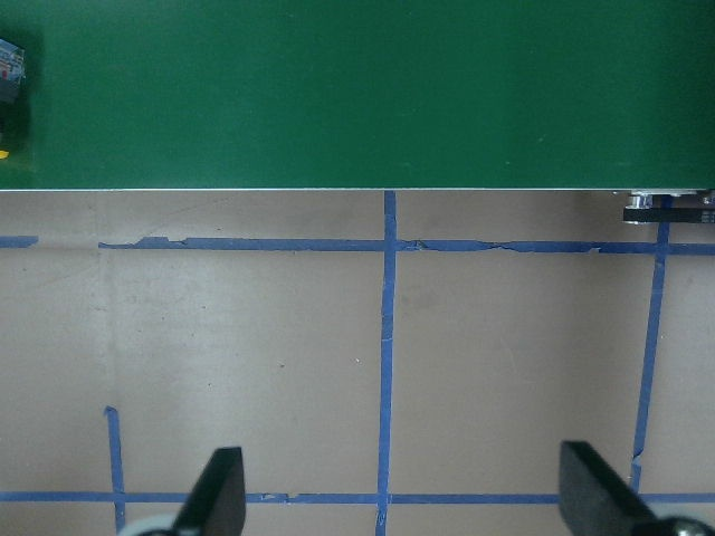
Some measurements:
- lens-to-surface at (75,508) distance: 48.4cm
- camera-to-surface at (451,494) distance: 48.6cm
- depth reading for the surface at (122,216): 44.2cm
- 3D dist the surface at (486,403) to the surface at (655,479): 18.1cm
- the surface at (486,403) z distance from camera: 47.3cm
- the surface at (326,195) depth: 44.1cm
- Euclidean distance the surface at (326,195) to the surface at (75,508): 37.5cm
